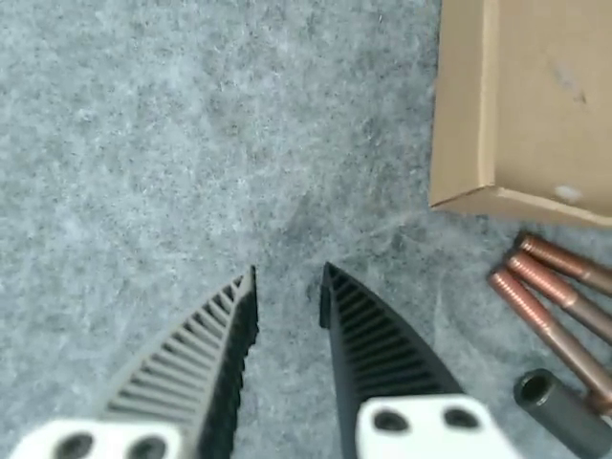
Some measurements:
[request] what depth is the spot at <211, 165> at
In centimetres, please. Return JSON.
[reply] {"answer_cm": 17.6}
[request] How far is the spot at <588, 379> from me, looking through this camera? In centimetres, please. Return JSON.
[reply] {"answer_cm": 17.1}
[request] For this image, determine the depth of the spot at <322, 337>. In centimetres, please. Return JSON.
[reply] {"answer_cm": 17.2}
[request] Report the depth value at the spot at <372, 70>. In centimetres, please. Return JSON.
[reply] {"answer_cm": 18.8}
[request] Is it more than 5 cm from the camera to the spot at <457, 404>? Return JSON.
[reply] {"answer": true}
